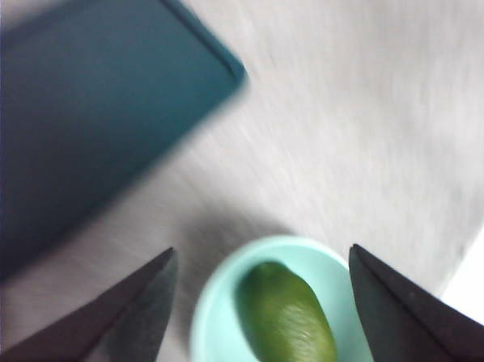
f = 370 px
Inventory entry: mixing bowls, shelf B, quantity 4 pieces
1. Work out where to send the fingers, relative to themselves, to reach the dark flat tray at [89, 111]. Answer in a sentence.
Move the gripper 13.6 cm left, 1.2 cm up and 17.6 cm forward.
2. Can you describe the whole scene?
A pale teal bowl holding a dark green, bumpy item that looks like an avocado is at the bottom of the view, between two dark gripper fingers. A dark, flat object like a tray lies at the upper left. Both rest on a greyish surface, and much of the picture is blurry.
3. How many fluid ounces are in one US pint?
16 fluid ounces
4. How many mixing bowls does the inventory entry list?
The entry lists 4 mixing bowls.
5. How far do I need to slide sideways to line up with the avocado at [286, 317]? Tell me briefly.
Just about 1.2 cm right.
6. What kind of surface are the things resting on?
A plain greyish surface
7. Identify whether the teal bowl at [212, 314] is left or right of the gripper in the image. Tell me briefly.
left
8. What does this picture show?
A dark green avocado-like item sits in a pale teal bowl near a dark flat tray, with two dark gripper fingers at the bottom edge.
